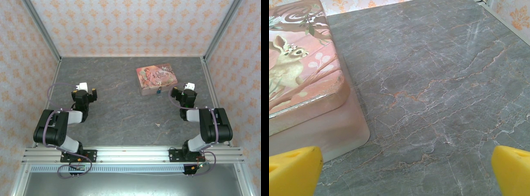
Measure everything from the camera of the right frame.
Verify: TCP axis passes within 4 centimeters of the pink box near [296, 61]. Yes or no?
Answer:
no
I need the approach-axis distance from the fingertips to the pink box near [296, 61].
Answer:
0.058 meters more.
